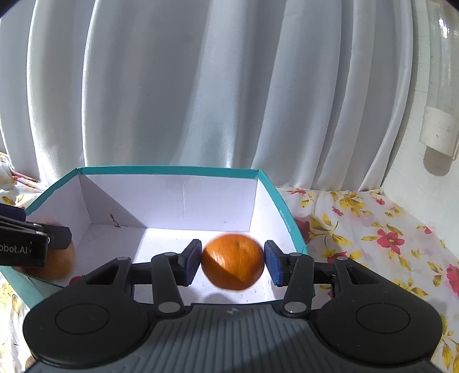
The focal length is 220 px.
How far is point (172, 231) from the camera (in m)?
0.33
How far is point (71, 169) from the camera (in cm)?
36.4
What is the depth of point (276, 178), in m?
0.46
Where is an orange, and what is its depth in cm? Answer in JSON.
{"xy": [233, 259], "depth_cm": 11.5}
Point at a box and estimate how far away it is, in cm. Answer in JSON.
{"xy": [139, 213], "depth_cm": 31.3}
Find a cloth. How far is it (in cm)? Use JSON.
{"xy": [294, 89], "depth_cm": 35.2}
